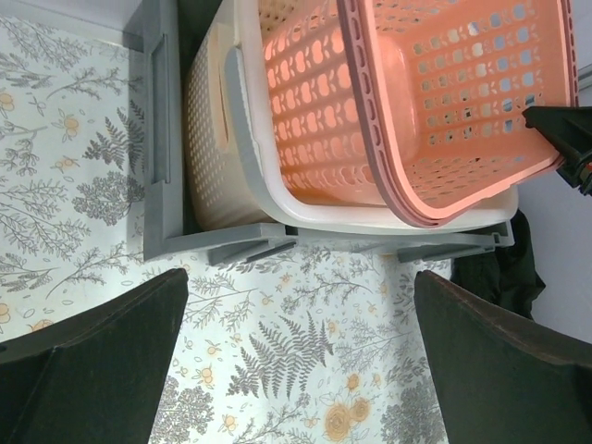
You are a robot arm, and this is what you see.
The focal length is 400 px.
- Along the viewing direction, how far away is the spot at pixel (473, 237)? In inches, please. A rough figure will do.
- ~19 in.
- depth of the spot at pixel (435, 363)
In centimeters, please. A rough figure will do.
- ~13 cm.
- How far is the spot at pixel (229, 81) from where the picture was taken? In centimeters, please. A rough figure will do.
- ~32 cm.
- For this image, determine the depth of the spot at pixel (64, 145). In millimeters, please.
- ~406 mm.
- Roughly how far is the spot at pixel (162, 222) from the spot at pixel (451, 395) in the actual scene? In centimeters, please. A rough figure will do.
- ~30 cm.
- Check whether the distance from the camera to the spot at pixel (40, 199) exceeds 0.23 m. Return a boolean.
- True
